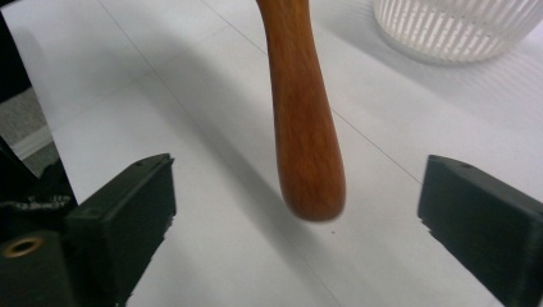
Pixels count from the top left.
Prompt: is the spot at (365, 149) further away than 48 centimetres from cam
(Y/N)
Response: N

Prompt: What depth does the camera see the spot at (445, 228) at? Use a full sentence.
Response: In this image, the depth of the spot at (445, 228) is roughly 8.1 centimetres.

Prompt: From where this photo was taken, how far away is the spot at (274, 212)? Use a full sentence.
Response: The estimated depth of the spot at (274, 212) from the camera is 19.0 centimetres.

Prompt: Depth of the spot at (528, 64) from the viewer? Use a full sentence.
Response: Seen from the camera, the spot at (528, 64) lies at a depth of 22.1 centimetres.

